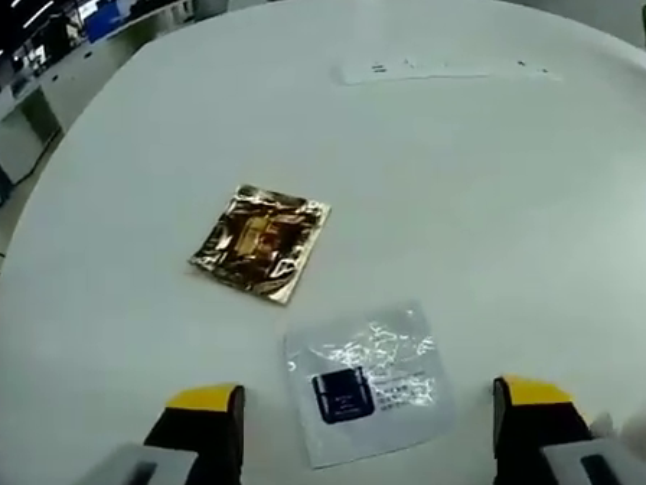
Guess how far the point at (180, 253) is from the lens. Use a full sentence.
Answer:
The photo places the point at (180, 253) at a depth of 17.6 centimetres.
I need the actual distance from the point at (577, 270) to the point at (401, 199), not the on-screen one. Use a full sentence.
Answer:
The Euclidean distance from the point at (577, 270) to the point at (401, 199) measures 11.7 centimetres.
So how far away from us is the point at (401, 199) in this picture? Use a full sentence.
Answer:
Along the camera's viewing axis, the point at (401, 199) is 17.6 centimetres out.
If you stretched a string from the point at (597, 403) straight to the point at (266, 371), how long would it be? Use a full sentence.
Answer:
The direct distance between the point at (597, 403) and the point at (266, 371) works out to 16.7 centimetres.
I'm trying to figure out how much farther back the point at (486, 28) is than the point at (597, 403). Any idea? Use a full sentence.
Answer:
Taking the point at (597, 403) as the reference, the point at (486, 28) is farther away by 29.4 centimetres.
